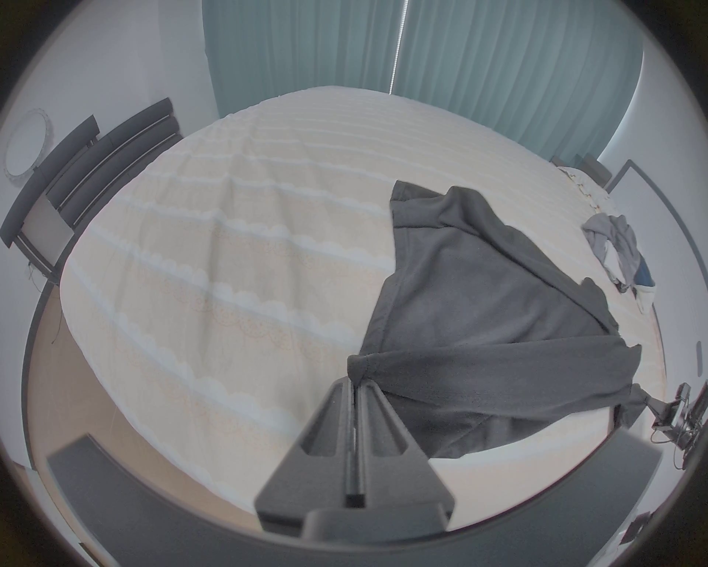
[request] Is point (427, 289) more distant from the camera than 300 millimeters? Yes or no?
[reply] No.
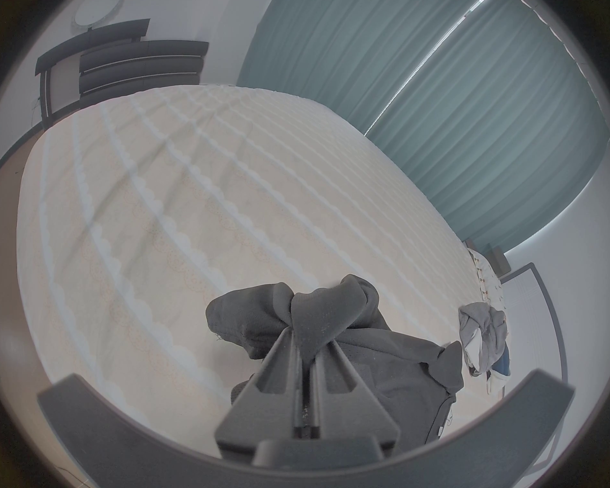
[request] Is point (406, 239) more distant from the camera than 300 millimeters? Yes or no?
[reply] Yes.
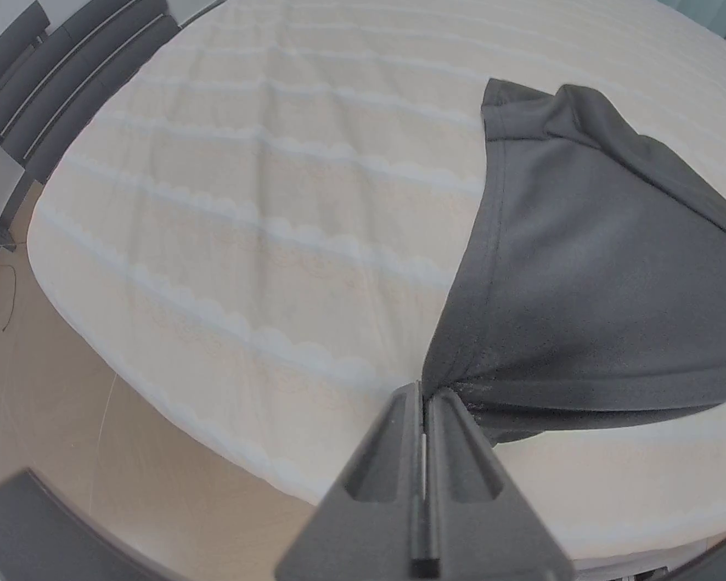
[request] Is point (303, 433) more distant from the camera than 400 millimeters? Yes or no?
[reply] No.
